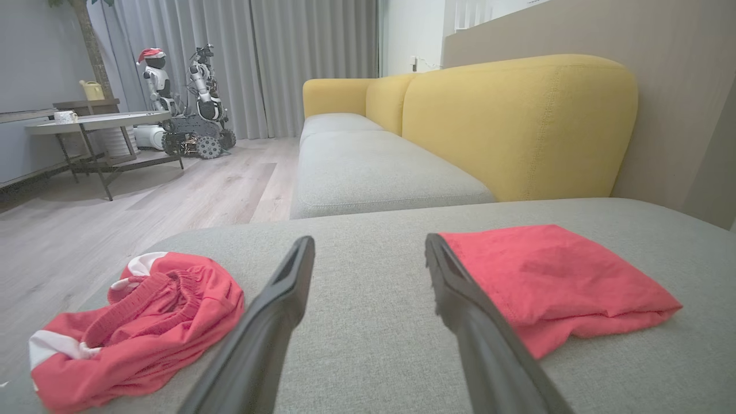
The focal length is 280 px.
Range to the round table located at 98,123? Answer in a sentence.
From the lens, the round table located at 98,123 is about 151 cm away.
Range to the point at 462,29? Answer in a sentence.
From the lens, the point at 462,29 is about 170 cm away.
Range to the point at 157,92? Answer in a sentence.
From the lens, the point at 157,92 is about 288 cm away.
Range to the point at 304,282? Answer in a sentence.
From the lens, the point at 304,282 is about 9 cm away.
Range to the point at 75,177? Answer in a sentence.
From the lens, the point at 75,177 is about 197 cm away.
